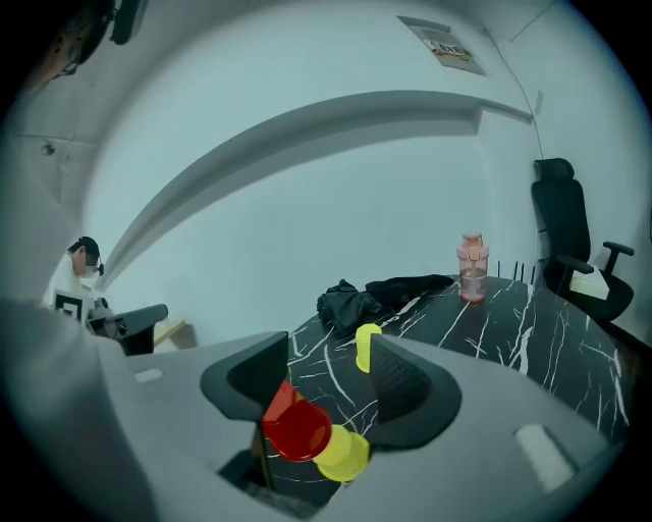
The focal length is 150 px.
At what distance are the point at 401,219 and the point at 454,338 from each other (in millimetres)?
536

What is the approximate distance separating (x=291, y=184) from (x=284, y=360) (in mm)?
693

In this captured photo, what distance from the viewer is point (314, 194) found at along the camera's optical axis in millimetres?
648

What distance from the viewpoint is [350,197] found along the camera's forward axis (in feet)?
2.10

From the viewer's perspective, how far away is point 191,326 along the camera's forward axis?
87.3 cm

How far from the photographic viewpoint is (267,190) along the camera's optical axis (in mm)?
653

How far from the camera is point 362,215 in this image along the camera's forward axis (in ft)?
2.15

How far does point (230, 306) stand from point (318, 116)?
1.07 m

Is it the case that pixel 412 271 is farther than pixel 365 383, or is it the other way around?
pixel 412 271

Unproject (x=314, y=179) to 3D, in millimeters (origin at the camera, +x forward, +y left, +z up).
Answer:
(634, 59, 344)

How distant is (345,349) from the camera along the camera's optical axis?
0.33 metres

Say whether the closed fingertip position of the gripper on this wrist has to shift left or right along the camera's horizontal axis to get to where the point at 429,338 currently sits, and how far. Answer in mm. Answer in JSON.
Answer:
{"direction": "right", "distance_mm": 226}

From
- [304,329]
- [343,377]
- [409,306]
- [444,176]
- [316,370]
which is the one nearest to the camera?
[343,377]

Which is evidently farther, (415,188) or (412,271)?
(412,271)

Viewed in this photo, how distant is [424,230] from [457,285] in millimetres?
332

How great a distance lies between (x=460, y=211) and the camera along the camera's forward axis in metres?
0.61

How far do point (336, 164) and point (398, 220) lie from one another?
374mm

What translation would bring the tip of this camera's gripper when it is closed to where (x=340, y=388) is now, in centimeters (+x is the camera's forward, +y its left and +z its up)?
(12.4, -3.1, -18.8)

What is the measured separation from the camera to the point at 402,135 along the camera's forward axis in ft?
1.84

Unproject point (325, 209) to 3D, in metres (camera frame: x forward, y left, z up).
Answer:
(0.659, 0.010, 0.213)

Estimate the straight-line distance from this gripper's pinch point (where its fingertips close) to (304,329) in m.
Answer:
0.39

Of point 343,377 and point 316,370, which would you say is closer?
point 343,377

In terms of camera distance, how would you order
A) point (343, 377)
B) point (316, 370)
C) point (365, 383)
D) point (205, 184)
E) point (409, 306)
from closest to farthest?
point (365, 383), point (343, 377), point (316, 370), point (409, 306), point (205, 184)

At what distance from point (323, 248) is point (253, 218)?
0.37 meters

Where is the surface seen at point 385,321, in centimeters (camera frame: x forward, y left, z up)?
(38.0, -15.6, -17.2)

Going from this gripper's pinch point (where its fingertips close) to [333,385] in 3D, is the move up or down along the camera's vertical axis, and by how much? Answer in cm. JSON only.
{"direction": "down", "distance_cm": 18.9}

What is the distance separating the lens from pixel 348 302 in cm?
42.1
